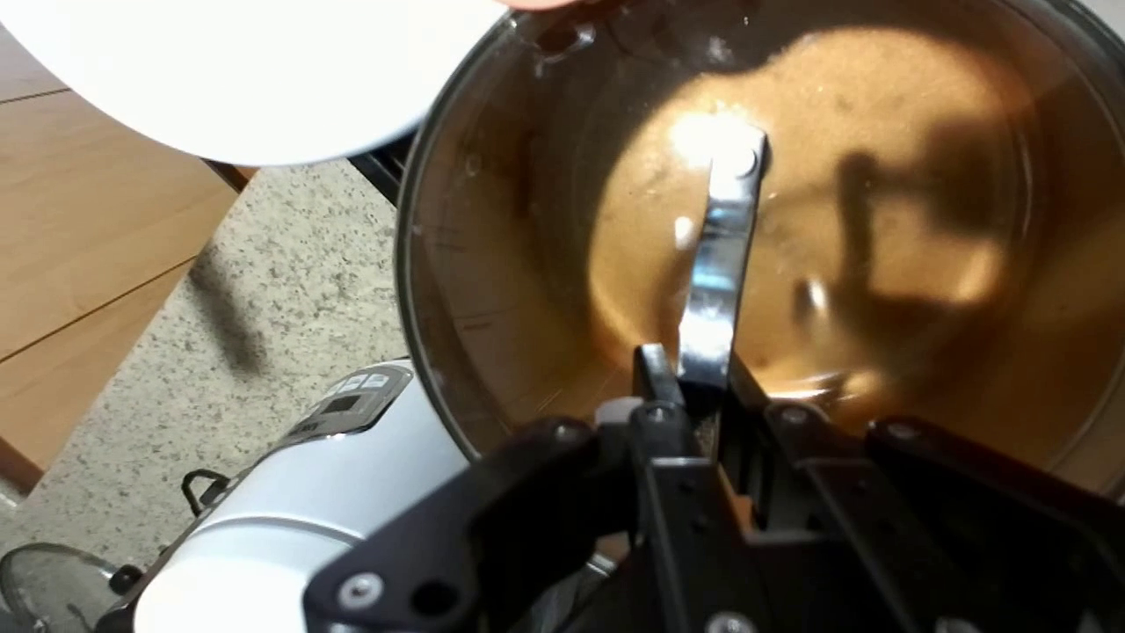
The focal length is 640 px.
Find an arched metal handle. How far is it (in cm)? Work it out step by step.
Location: (722, 256)
Endpoints: (693, 257), (746, 266)
Size in the image = sqrt((746 - 693)^2 + (266 - 257)^2) = 54 px
Real size ≈ 1.2 cm
Depth = focal length * real size / size in the image = 640 * 1.2 / 54 = 14.2 cm
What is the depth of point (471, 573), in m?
0.09
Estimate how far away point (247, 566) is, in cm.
34.7
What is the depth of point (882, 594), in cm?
7.6
